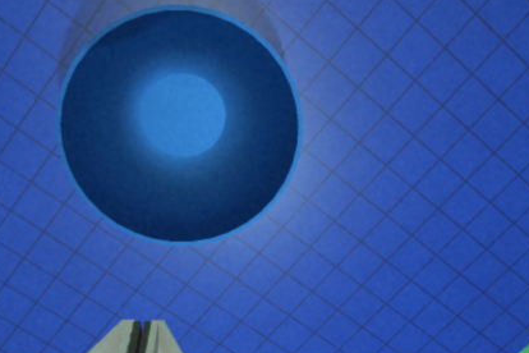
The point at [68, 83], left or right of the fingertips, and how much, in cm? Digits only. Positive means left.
+6.5
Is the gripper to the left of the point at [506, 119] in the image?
Yes.
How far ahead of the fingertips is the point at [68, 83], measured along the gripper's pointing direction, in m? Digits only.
0.181
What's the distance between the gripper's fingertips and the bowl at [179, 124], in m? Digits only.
0.238
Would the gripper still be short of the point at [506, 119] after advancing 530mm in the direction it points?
No.
